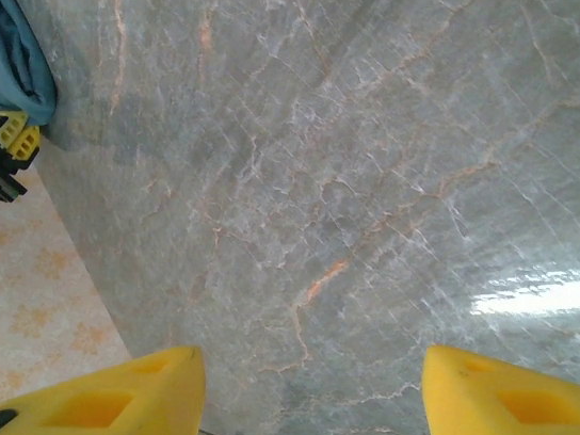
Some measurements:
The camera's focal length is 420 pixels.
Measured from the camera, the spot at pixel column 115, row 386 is 7.4 centimeters away.
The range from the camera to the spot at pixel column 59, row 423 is 6.8 centimeters.
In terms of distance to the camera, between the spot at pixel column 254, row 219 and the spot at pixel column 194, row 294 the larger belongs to the spot at pixel column 194, row 294.
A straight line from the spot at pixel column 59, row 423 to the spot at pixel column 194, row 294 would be 36.8 centimeters long.
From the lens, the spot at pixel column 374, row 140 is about 20.3 centimeters away.
